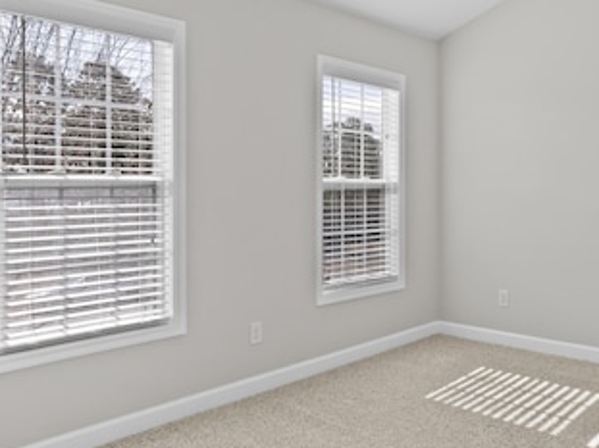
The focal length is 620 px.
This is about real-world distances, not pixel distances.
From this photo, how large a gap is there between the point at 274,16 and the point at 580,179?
232 centimetres

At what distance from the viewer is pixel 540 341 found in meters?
4.38

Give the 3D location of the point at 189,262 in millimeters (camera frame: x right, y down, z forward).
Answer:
(-559, 202, 3529)

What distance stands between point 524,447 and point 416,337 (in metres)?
2.03

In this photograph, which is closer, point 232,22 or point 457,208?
point 232,22

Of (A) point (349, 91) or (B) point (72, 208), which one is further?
(A) point (349, 91)

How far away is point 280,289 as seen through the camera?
13.0 ft

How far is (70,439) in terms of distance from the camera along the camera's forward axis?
3126 millimetres

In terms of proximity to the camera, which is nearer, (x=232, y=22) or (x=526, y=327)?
(x=232, y=22)

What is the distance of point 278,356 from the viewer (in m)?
3.97

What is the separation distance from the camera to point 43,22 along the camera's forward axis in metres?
3.02

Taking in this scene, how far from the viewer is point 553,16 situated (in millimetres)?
4127

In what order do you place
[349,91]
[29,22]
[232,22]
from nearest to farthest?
[29,22]
[232,22]
[349,91]

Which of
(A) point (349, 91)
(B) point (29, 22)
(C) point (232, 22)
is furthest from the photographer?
(A) point (349, 91)

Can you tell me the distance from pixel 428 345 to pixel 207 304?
1939mm

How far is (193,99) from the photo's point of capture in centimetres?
348

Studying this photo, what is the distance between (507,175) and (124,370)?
289 cm

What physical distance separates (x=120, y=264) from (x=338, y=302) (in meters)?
1.54

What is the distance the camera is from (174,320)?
3.49 meters

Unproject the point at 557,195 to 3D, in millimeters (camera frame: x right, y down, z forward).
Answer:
(1854, -202, 4214)

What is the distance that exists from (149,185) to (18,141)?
2.10 feet

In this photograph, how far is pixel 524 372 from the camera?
13.0 ft

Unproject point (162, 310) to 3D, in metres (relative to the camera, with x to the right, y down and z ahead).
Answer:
(-0.68, 0.45, 3.49)
